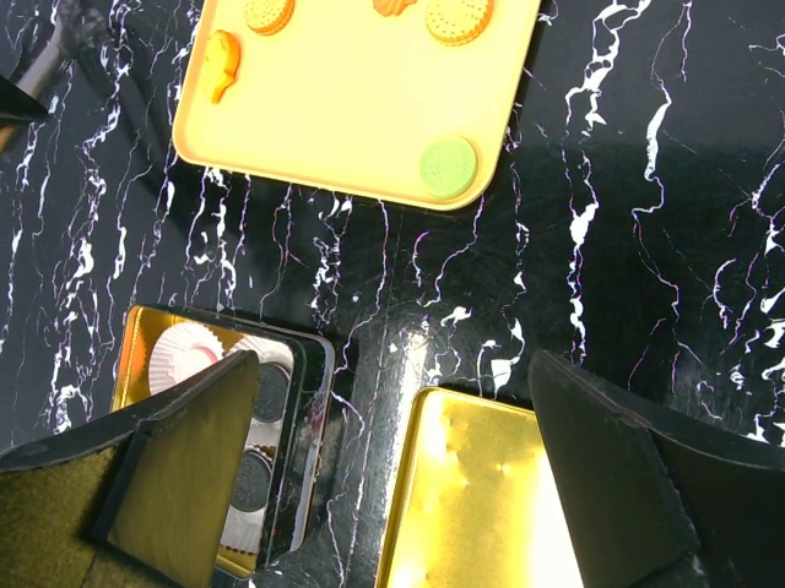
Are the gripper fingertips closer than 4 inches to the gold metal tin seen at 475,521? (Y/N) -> N
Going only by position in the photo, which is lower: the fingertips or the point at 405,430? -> the point at 405,430
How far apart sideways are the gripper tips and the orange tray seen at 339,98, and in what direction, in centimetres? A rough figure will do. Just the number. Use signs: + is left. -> 4
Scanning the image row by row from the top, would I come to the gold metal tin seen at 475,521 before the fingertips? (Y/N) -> N
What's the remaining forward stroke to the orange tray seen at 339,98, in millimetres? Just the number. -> 292
